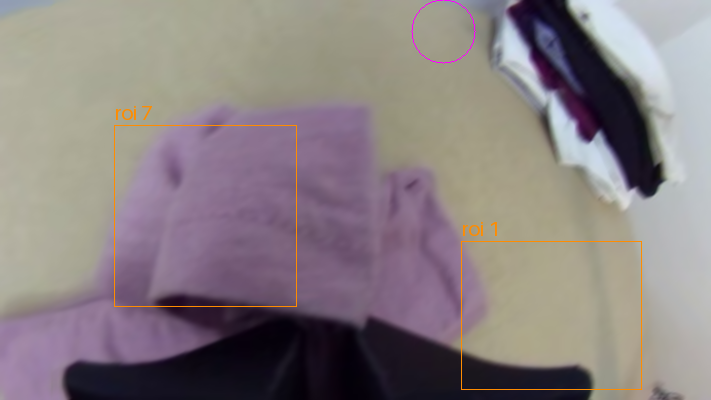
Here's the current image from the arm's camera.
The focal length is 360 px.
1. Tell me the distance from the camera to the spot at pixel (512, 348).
about 28 cm
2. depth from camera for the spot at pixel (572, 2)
about 29 cm
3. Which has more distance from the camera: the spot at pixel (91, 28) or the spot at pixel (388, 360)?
the spot at pixel (91, 28)
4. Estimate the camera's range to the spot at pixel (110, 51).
about 19 cm
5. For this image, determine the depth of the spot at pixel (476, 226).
about 30 cm
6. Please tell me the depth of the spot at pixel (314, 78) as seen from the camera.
about 26 cm
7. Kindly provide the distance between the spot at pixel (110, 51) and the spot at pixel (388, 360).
about 26 cm
